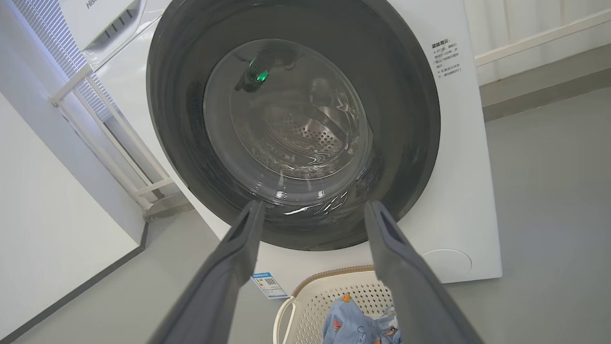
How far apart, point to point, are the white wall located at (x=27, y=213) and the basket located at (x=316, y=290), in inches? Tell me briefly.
They're about 59.6 in apart.

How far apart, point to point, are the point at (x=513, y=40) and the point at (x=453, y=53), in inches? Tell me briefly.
They're about 37.6 in apart.

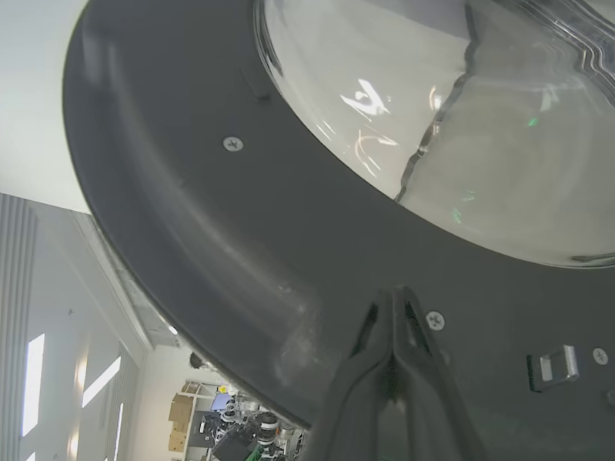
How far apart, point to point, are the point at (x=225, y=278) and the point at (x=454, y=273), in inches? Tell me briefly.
They're about 3.2 in apart.

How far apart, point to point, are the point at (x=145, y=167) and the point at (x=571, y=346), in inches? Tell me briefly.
They're about 6.5 in apart.

